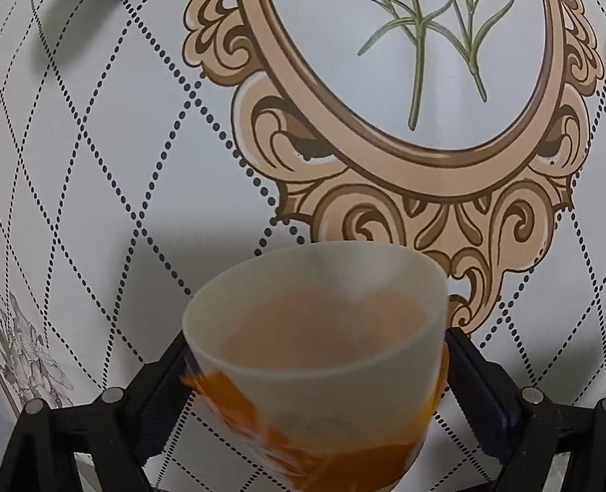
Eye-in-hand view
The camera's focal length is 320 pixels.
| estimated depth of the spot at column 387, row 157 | 9.7cm |
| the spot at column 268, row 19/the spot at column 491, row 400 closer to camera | the spot at column 491, row 400 |
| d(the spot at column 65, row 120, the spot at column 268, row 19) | 10.1cm |
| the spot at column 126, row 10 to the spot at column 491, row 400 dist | 19.5cm |
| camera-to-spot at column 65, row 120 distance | 10.6cm |
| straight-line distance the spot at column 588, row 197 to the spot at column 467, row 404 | 9.9cm |
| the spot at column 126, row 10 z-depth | 9.2cm |
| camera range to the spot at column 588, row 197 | 9.0cm |
